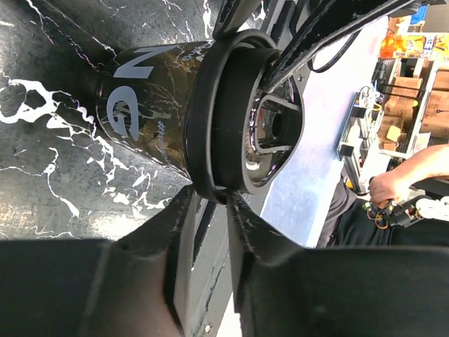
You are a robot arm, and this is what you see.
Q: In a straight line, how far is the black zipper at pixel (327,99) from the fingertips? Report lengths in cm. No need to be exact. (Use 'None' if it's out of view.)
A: None
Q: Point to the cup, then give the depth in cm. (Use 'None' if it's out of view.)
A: (146,114), 14 cm
